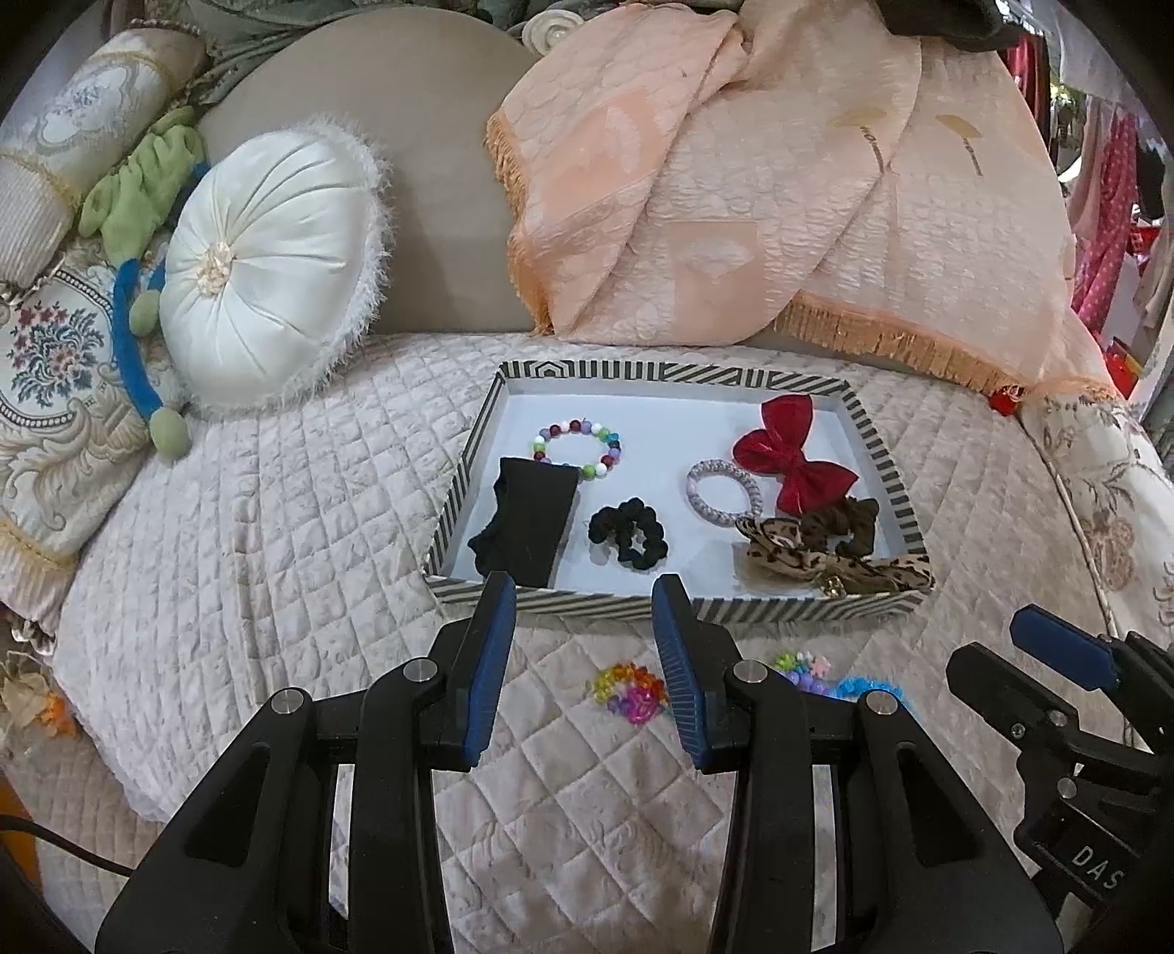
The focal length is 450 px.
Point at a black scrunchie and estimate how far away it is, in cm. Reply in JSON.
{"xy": [629, 533], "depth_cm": 29.7}
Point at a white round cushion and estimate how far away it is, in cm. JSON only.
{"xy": [272, 268], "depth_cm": 36.3}
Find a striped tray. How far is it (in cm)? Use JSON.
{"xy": [636, 605], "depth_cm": 24.0}
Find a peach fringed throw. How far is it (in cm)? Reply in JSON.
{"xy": [771, 184], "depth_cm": 35.0}
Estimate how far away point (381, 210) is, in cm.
40.7
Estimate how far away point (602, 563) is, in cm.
29.2
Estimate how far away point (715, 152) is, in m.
0.36
